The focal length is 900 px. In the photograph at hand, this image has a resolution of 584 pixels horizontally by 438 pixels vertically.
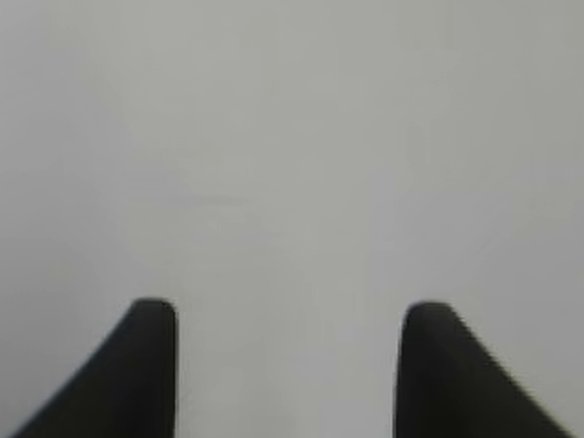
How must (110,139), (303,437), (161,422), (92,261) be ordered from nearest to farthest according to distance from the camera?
(161,422), (303,437), (92,261), (110,139)

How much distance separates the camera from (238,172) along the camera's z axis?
0.41 meters

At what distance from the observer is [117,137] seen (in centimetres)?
41.8

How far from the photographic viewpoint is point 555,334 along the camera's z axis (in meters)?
0.38

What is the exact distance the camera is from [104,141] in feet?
1.37

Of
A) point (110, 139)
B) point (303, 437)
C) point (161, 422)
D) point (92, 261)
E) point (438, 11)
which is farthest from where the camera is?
point (438, 11)

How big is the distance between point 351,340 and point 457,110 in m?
0.14

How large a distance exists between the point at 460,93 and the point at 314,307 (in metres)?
0.14

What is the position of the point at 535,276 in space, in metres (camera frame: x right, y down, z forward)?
(0.105, 0.024, 0.397)

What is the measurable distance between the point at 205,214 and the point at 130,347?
0.975 feet

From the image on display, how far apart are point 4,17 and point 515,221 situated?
27.3cm

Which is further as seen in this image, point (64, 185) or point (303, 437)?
point (64, 185)

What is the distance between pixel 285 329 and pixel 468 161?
0.12 meters

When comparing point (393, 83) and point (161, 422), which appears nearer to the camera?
point (161, 422)

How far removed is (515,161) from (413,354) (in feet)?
1.10

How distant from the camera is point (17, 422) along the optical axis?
345 millimetres

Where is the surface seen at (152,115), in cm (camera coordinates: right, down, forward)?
(-6.7, -4.9, 42.6)

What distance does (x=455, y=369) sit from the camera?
3.98 inches

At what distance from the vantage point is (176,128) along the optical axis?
1.390ft

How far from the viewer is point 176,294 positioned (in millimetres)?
377

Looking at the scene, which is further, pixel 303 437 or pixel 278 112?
pixel 278 112

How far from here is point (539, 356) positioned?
37.7cm

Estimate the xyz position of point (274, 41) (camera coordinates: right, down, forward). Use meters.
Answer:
(-0.009, -0.092, 0.460)
